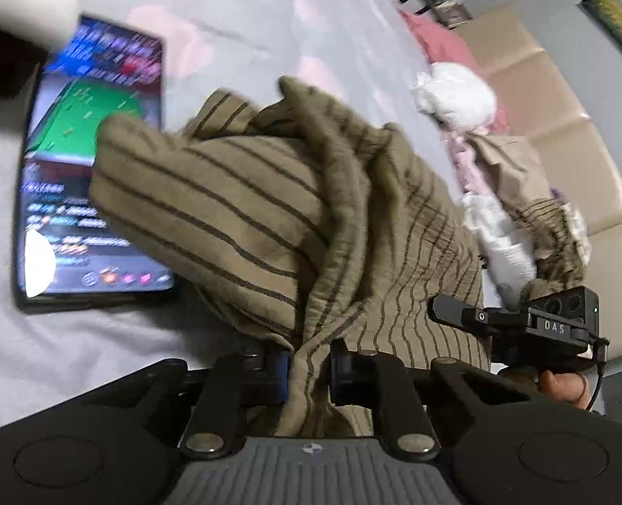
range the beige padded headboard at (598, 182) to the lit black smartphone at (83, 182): 149.8 centimetres
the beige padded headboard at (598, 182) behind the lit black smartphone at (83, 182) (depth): 89.1 centimetres
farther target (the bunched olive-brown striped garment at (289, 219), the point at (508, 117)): the point at (508, 117)
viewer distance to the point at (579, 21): 118.2 centimetres
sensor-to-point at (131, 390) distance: 7.6 centimetres
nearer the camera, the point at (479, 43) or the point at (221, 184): the point at (221, 184)
